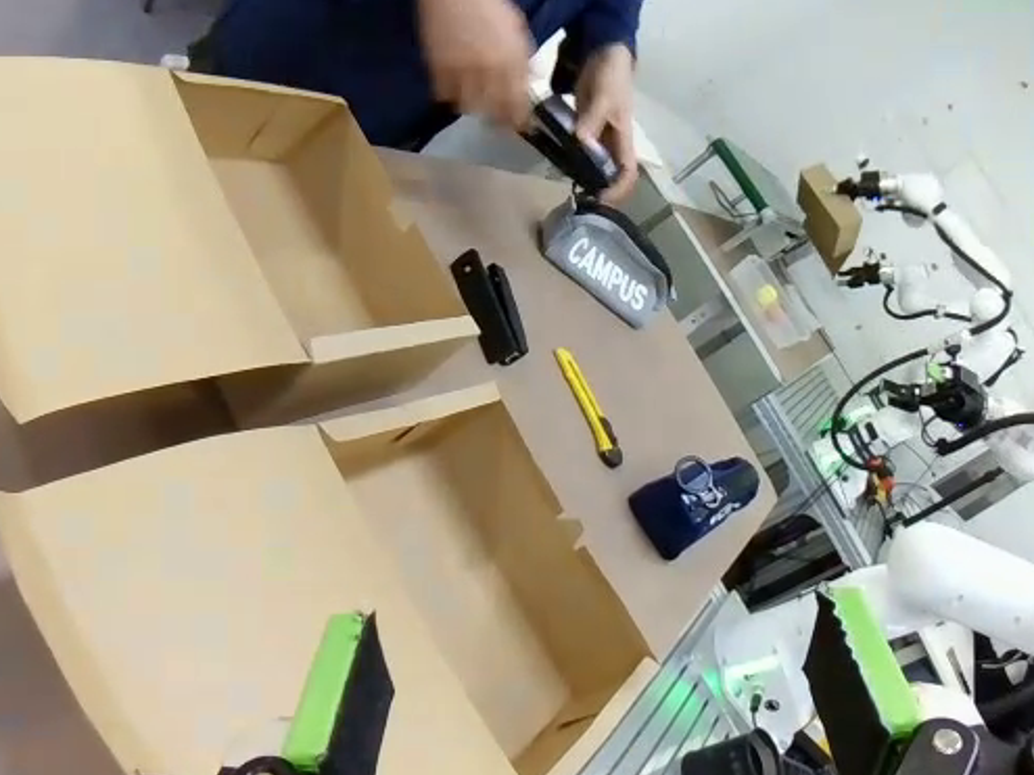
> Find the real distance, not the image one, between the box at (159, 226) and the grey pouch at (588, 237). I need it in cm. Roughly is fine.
About 66 cm.
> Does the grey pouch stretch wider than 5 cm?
Yes.
